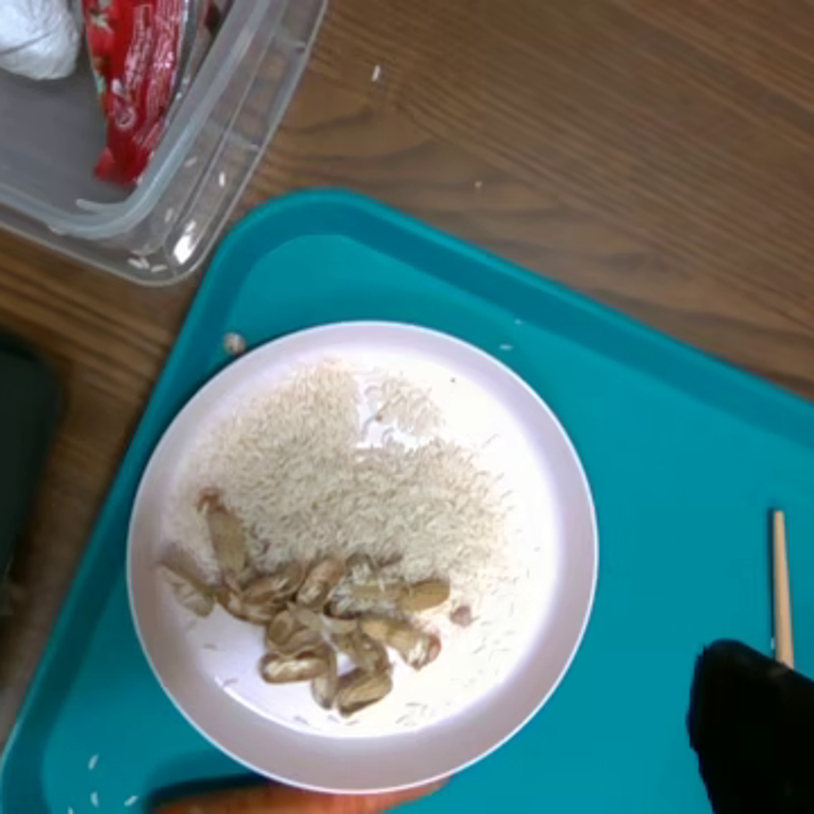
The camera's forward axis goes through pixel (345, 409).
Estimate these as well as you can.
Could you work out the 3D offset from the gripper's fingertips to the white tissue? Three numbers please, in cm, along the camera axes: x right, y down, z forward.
(-11.0, -16.4, 15.6)

